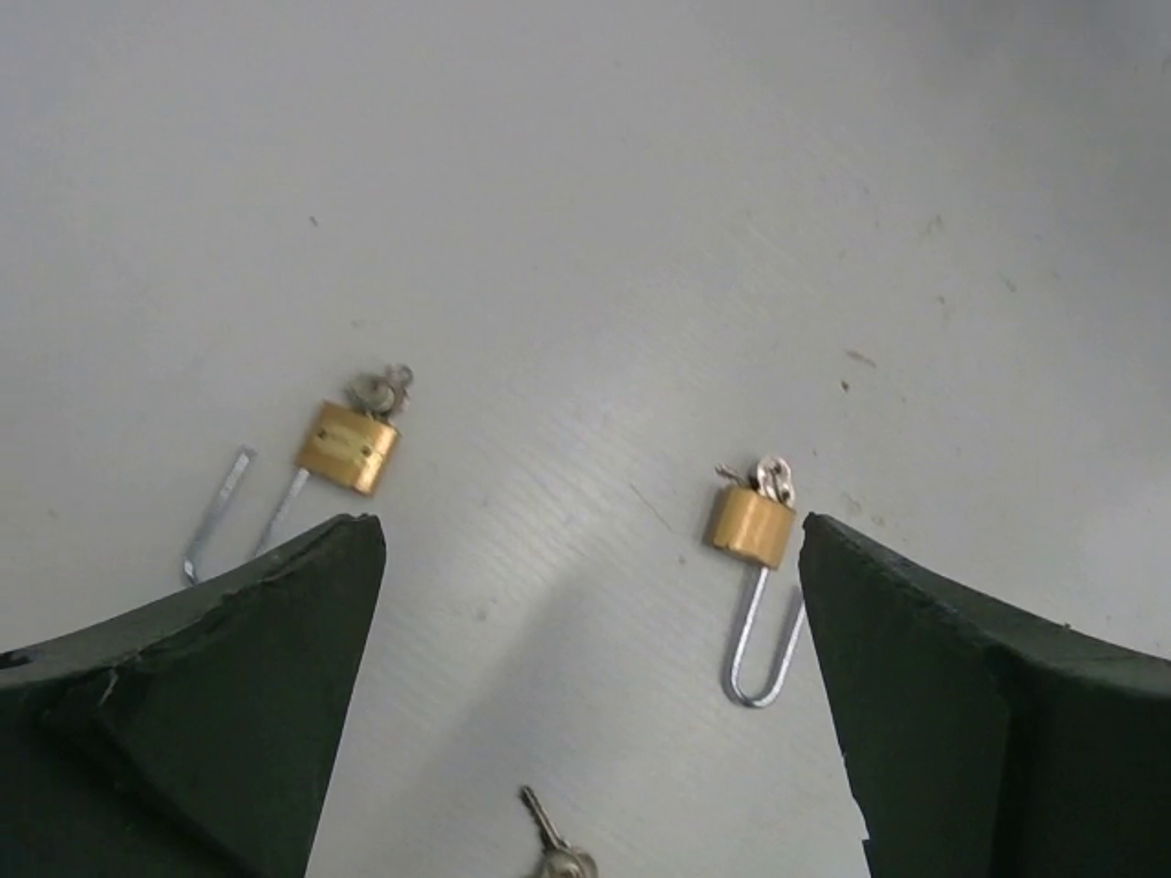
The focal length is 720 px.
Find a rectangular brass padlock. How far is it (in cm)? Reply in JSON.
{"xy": [348, 447], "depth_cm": 25.2}
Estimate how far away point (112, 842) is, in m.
0.071
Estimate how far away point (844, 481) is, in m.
0.308
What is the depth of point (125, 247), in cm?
26.2
